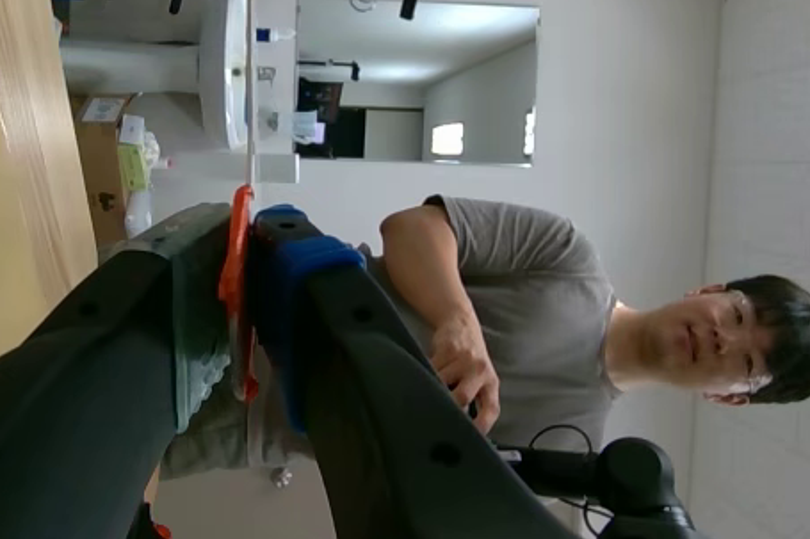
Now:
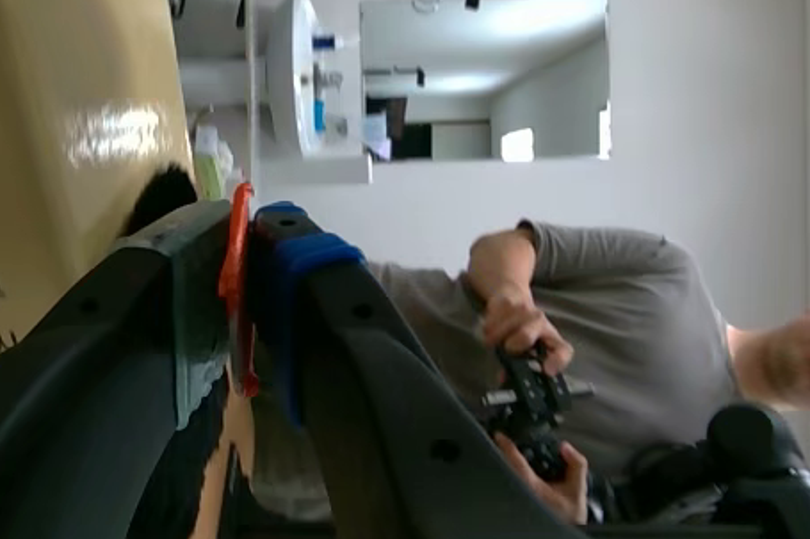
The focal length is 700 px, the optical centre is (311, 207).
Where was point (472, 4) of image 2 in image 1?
[407, 15]
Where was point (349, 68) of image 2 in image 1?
[283, 62]
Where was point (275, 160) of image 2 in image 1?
[201, 152]
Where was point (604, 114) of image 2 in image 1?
[530, 117]
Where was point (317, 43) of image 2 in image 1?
[251, 36]
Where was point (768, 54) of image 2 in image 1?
[684, 75]
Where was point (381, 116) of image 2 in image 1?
[313, 112]
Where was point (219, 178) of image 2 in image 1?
[144, 169]
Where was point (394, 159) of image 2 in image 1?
[325, 151]
